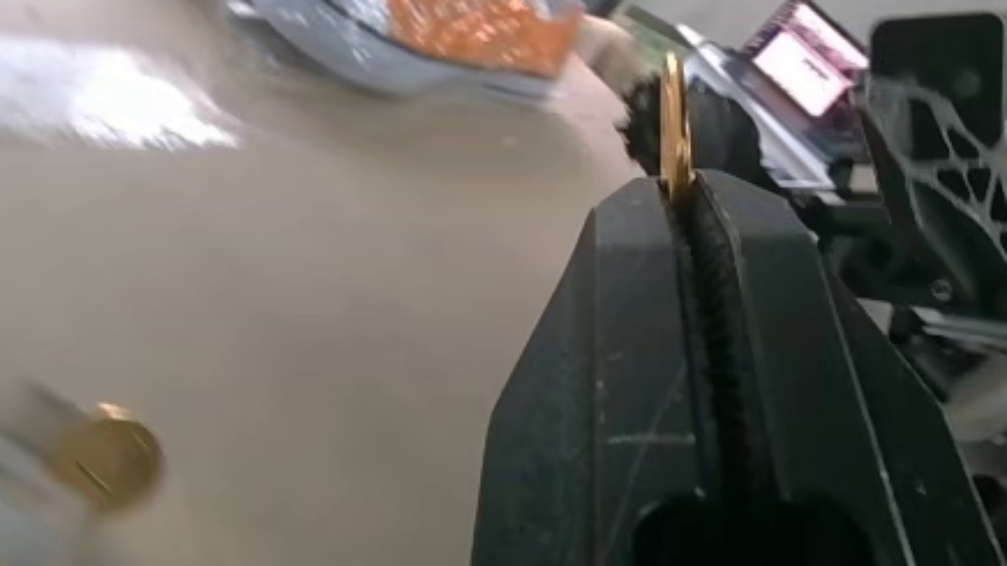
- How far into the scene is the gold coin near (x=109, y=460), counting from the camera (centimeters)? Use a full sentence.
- The gold coin near (x=109, y=460) lies at roughly 20.1 cm from the camera.
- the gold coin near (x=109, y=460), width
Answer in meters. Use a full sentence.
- The true width of the gold coin near (x=109, y=460) is 0.021 m.
